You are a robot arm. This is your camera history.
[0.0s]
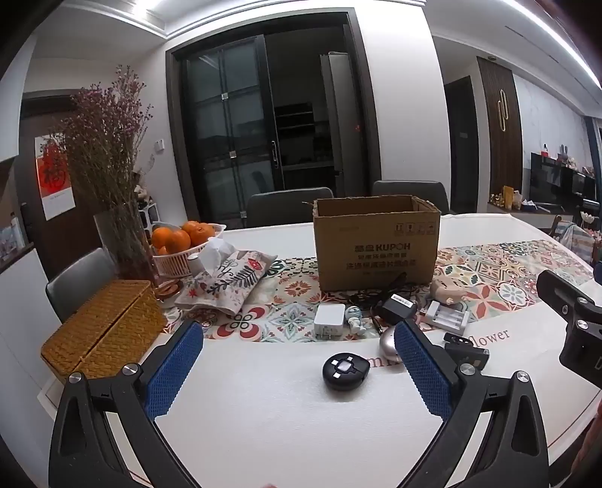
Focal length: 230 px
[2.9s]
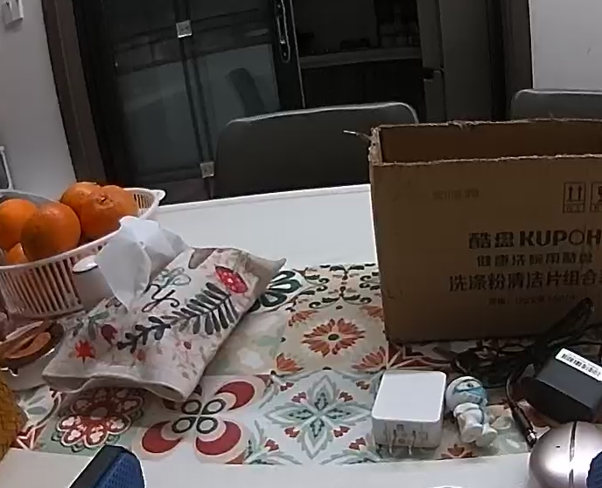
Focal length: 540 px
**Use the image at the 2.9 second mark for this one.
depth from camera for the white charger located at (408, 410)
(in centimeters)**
It's roughly 32.1 centimetres from the lens.

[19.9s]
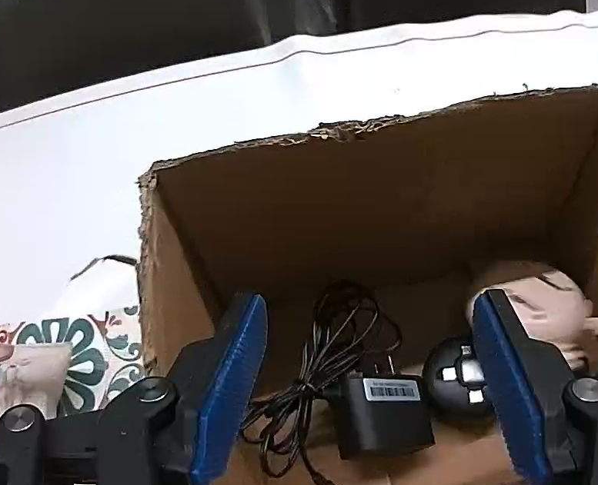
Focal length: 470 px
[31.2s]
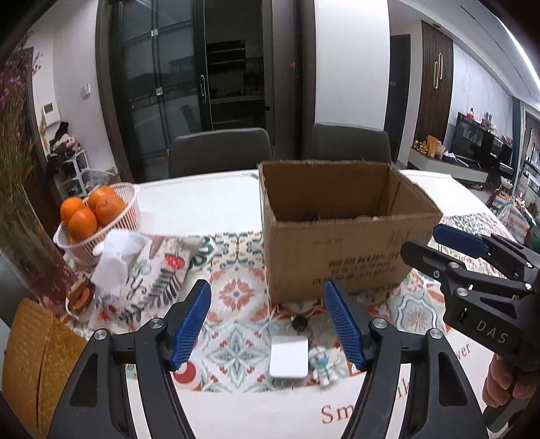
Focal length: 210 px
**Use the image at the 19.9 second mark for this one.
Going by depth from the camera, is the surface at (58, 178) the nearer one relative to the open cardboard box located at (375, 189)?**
No

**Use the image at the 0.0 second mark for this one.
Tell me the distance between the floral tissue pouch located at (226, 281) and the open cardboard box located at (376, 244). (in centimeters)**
27.6 centimetres or so.

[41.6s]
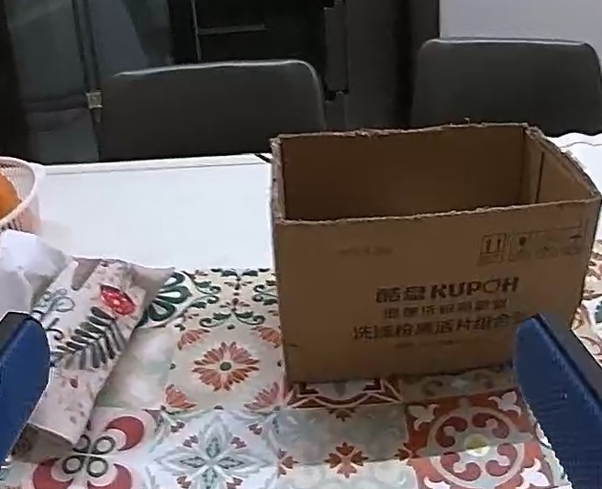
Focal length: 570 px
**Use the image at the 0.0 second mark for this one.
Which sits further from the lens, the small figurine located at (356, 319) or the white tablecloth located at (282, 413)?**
The small figurine is further away.

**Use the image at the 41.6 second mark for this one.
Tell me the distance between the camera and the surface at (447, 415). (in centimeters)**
About 39.7 centimetres.

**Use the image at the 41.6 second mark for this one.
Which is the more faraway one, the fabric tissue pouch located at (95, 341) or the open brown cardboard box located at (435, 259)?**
The fabric tissue pouch is further away.

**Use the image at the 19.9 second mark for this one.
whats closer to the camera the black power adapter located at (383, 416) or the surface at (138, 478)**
Closer: the surface at (138, 478)

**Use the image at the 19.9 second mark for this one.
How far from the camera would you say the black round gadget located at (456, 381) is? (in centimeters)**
23.9 centimetres, roughly.

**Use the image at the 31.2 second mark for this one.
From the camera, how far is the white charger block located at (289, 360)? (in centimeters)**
Looks like 20.3 centimetres.

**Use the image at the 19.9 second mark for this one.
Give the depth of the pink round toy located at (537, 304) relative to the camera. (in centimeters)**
The pink round toy located at (537, 304) sits about 23.5 centimetres away.

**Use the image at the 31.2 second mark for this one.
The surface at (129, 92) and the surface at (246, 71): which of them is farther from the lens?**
It's the surface at (246, 71).

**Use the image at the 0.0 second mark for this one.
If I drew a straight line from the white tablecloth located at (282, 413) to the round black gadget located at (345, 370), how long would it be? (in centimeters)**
It comes to 9.2 centimetres.

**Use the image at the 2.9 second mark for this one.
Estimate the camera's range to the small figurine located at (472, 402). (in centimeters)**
It's roughly 31.8 centimetres from the lens.

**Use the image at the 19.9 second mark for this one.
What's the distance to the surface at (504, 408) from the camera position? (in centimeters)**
Depth: 8.5 centimetres.

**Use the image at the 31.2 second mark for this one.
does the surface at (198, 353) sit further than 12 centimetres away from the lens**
Yes

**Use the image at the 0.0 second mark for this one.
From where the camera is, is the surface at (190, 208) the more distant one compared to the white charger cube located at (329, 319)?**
Yes

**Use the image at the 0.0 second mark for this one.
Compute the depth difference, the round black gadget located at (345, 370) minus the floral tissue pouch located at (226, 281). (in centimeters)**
That's about -16.3 centimetres.

